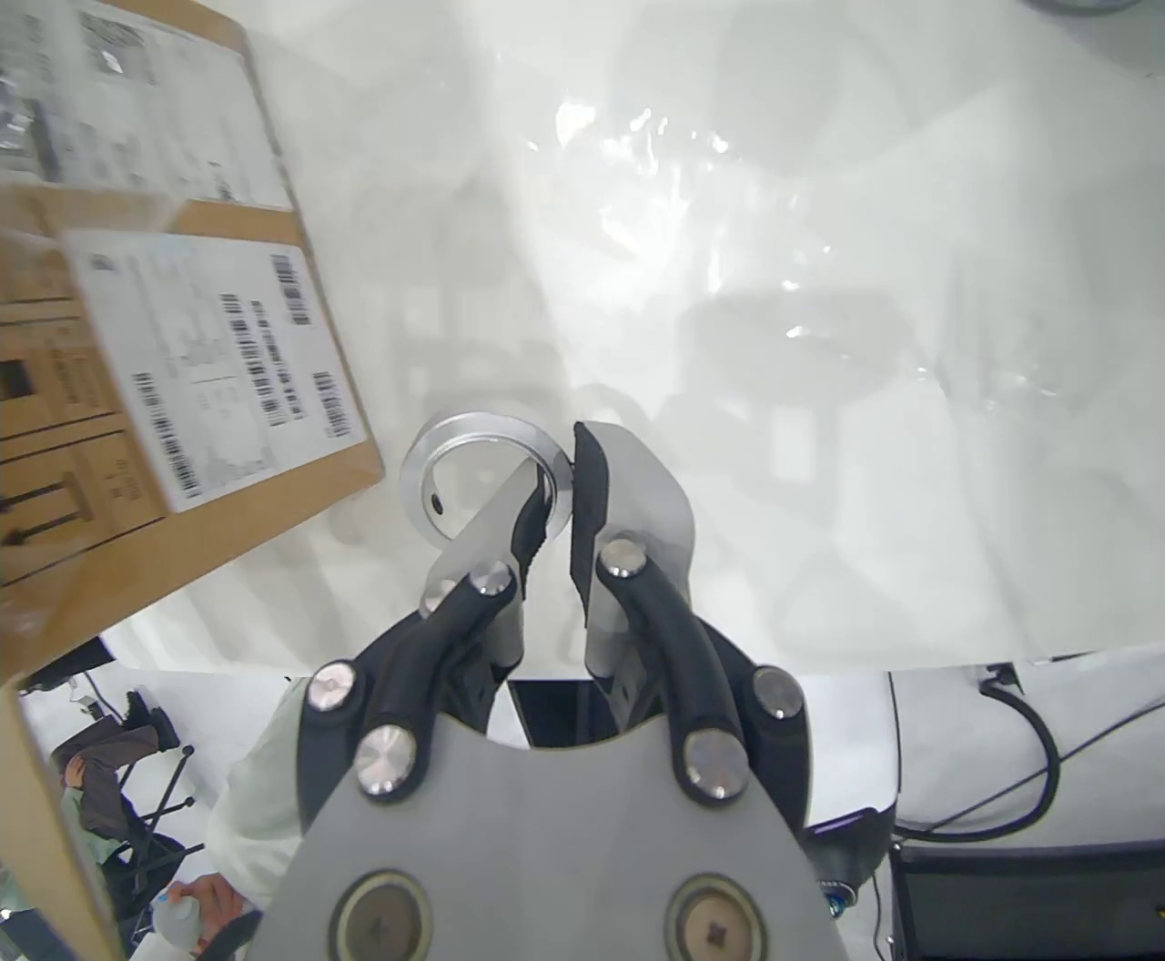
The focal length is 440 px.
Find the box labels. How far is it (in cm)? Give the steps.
Pixel: (208, 345)
Endpoints: (176, 233), (269, 477)
Size in the image = √((269 - 176)² + (477 - 233)²) = 261 px
Actual size ≈ 10.0 cm
Distance from the camera = focal length × actual size / size in the image = 440 × 10.0 / 261 = 16.9 cm
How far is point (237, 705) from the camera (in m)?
1.755
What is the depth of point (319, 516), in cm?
28.9
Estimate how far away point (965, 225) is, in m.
0.123
